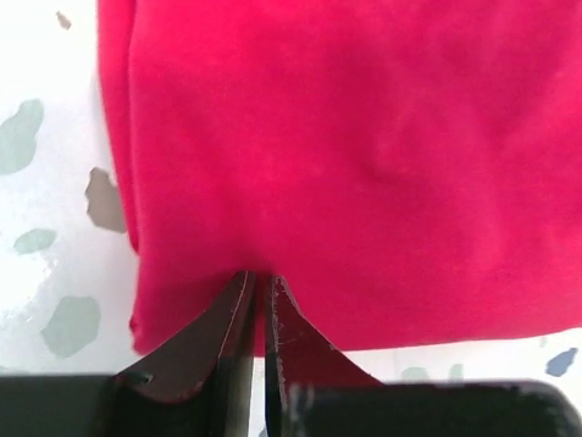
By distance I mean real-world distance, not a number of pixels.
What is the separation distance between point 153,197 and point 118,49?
4.2 cm

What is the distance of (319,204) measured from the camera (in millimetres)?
153

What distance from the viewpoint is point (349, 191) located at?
6.09 inches

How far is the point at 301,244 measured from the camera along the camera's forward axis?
0.155 meters

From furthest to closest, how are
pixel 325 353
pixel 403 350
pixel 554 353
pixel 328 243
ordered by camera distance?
pixel 554 353
pixel 403 350
pixel 328 243
pixel 325 353

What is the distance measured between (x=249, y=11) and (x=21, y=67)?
0.214 feet

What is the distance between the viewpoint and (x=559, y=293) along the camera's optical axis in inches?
7.22

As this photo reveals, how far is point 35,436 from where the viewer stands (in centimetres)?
3.1

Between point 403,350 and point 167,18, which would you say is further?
point 403,350

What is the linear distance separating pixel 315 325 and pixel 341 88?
0.259 ft

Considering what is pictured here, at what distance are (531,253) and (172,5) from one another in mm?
148

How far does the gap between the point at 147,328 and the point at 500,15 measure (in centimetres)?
15.2

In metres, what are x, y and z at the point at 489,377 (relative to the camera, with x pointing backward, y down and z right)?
(-0.210, 0.070, 0.087)

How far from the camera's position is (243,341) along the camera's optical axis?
9.2cm

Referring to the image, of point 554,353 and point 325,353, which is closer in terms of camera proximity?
point 325,353

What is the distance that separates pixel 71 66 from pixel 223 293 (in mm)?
77

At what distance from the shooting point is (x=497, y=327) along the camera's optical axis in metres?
0.181

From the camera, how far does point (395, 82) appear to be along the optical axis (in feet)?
0.491

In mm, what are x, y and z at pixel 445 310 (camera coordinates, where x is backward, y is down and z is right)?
(-171, 33, 55)

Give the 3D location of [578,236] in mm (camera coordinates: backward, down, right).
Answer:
(-178, 7, 108)

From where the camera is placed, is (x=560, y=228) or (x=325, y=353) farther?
(x=560, y=228)

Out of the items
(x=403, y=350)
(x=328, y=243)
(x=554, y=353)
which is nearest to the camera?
(x=328, y=243)

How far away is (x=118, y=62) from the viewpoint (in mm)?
130
